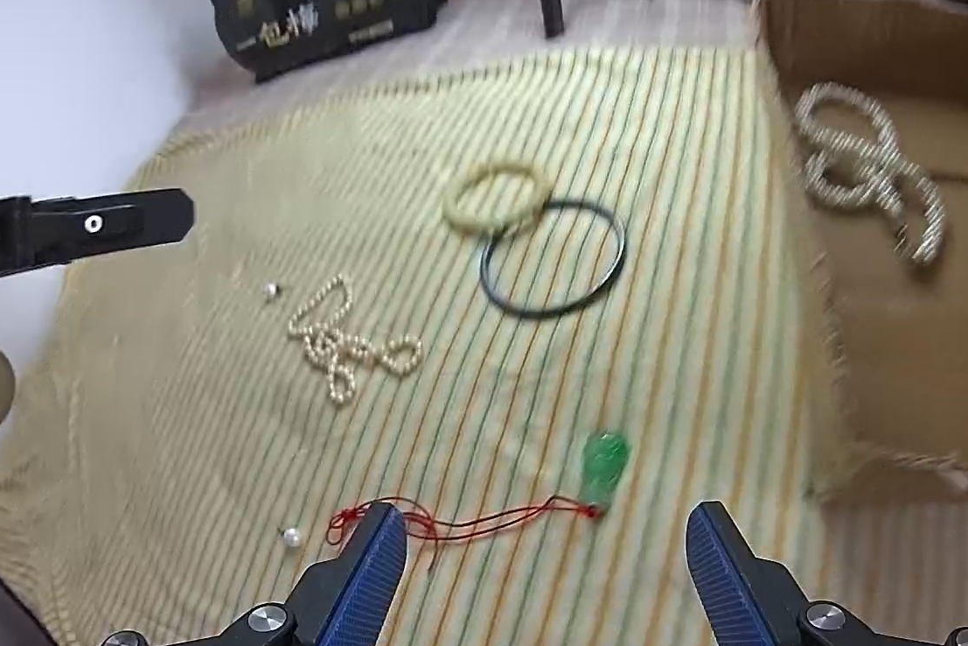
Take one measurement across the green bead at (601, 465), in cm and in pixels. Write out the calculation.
Actual size ~ 2.8 cm
Edges: (587, 502), (614, 433)
Apparent size = sqrt((614 - 587)**2 + (502 - 433)**2) = 74 px
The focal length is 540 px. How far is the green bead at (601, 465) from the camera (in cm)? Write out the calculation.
Distance = focal length * actual size / apparent size = 540 * 2.8 / 74 = 20.4 cm
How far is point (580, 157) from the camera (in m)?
0.280
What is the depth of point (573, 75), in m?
0.316
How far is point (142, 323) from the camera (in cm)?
32.8
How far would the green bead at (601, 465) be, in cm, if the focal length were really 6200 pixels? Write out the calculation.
Distance = focal length * actual size / apparent size = 6200 * 2.8 / 74 = 234.6 cm
